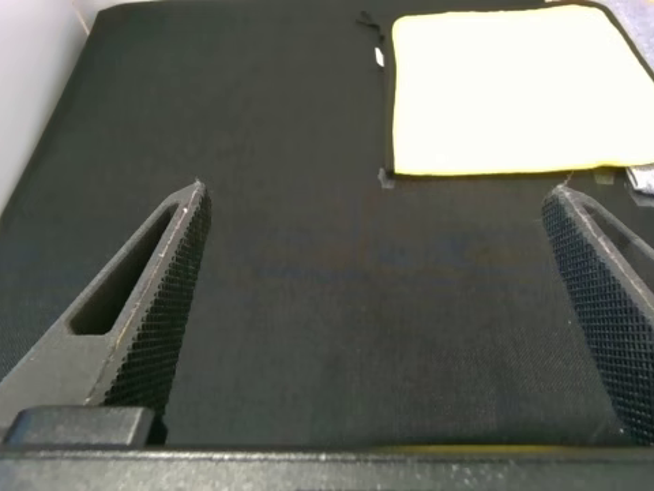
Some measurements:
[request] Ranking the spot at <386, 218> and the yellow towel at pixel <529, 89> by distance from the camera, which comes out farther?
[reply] the yellow towel at pixel <529, 89>
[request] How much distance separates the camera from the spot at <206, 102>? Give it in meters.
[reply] 0.501 m
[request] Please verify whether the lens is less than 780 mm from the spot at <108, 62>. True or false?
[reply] true
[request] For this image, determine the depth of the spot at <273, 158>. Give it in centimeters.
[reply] 44.1 cm
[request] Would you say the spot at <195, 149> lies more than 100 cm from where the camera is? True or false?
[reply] false
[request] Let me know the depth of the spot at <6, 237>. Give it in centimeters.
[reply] 38.6 cm
